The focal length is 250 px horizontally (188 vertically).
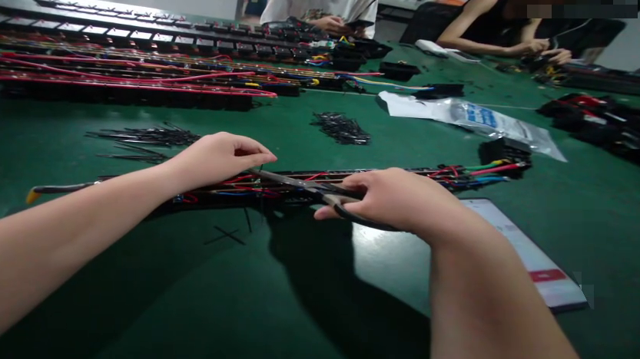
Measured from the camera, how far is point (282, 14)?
94.8 centimetres

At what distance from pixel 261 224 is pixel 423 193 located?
0.170 m

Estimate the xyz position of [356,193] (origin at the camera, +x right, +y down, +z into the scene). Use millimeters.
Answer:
(37, 18, 299)

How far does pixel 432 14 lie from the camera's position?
148.6cm

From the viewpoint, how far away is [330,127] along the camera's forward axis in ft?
1.588

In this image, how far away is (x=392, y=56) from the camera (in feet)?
3.148

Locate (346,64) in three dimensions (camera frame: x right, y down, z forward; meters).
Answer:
(0.081, -0.461, 0.734)

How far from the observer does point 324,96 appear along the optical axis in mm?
579

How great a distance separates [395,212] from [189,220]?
0.211 m

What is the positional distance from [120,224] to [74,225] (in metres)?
0.033

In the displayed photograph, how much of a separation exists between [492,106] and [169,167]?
904 millimetres

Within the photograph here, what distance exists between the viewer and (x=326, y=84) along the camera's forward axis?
604mm

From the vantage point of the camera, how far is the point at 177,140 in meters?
0.330

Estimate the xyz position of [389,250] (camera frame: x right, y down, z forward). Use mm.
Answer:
(74, 106, 340)

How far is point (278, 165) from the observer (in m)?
0.360

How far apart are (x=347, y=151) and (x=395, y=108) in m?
0.266

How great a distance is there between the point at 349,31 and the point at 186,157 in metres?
1.056

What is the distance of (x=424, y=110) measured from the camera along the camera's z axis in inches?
25.55
